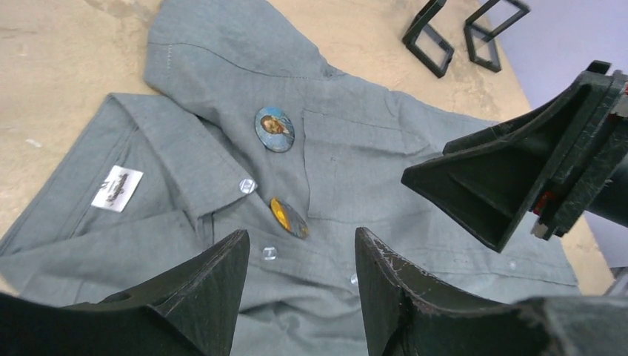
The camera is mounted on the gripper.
the white label left-right relation to gripper - left
